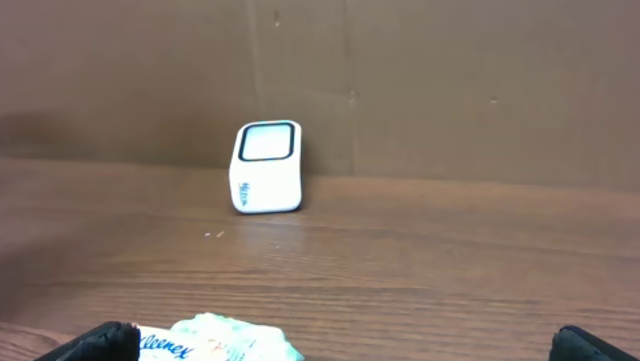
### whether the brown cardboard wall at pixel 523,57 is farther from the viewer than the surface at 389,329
yes

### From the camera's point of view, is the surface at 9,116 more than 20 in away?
yes

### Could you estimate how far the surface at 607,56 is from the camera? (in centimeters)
~49.2 cm

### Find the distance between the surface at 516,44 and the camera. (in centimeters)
~52.0 cm

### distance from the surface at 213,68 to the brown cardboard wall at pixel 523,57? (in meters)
~0.439 m

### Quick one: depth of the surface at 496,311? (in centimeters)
~36.0 cm

